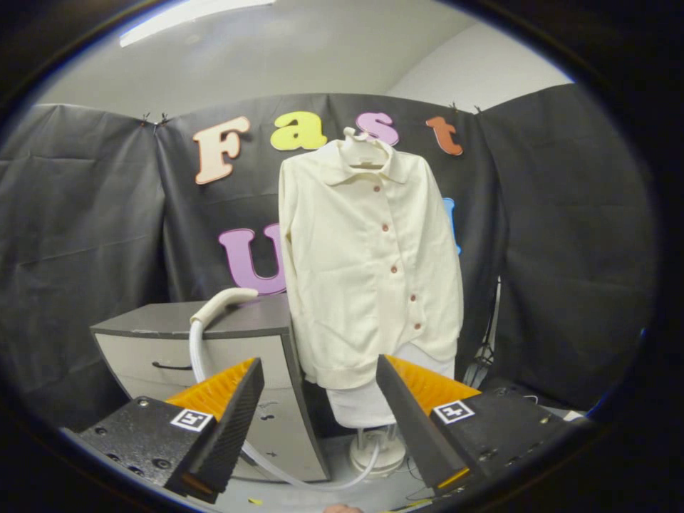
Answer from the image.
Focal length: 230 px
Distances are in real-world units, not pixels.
est. distance pixel <235, 332> to pixel <482, 215> - 1088 mm
distance from pixel <401, 229> to pixel <180, 247> - 789 mm
depth to pixel <300, 410> - 397 mm
direct distance pixel <300, 410>–pixel <297, 177> - 588 mm
pixel <180, 247> depth value - 747 mm
range to pixel <401, 229> - 498 mm
camera range to pixel <218, 236> - 817 mm
